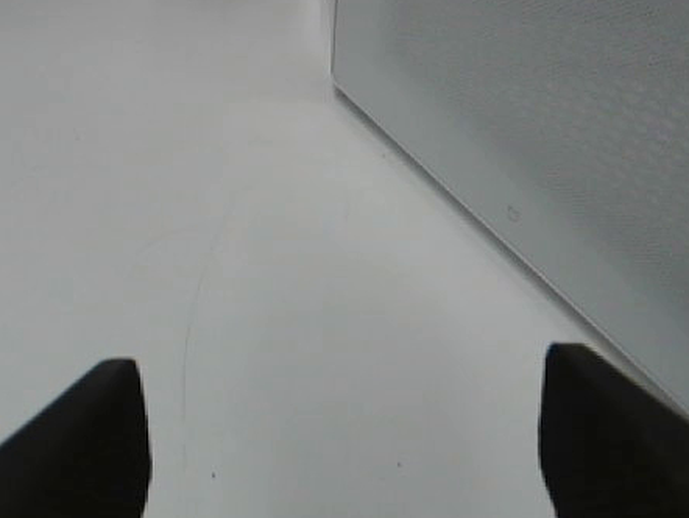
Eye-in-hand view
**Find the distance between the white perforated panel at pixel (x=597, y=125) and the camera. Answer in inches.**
14.0

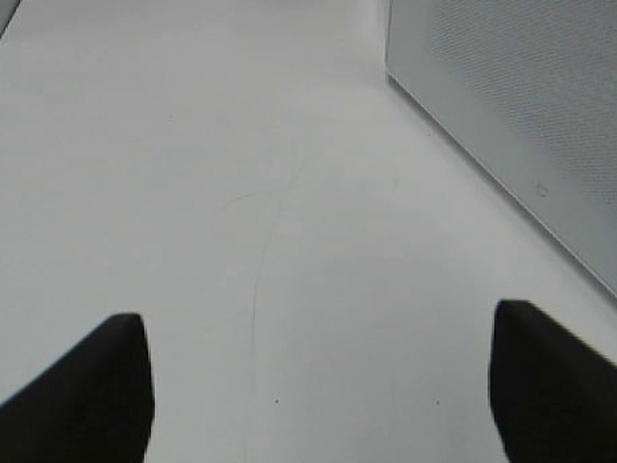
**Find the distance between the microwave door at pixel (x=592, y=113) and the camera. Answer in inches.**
13.9

